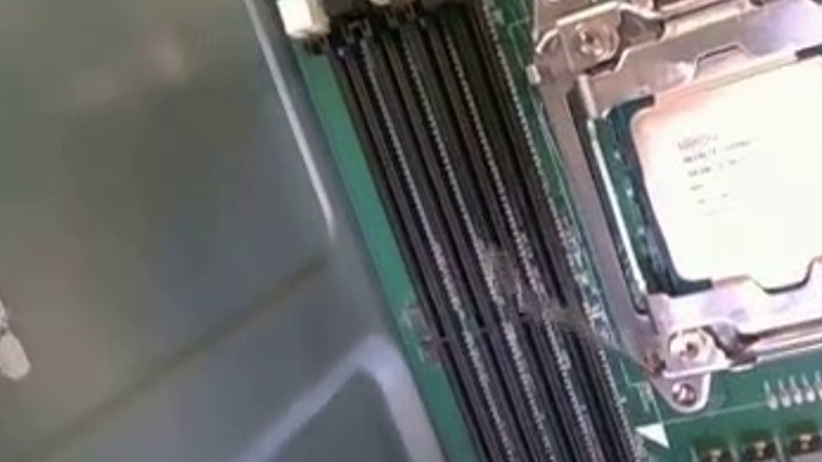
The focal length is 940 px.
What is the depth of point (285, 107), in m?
0.21
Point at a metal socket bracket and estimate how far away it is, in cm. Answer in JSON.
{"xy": [709, 41], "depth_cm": 18.3}
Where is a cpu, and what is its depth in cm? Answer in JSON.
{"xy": [754, 171], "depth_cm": 18.8}
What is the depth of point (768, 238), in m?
0.19
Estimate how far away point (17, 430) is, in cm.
12.5
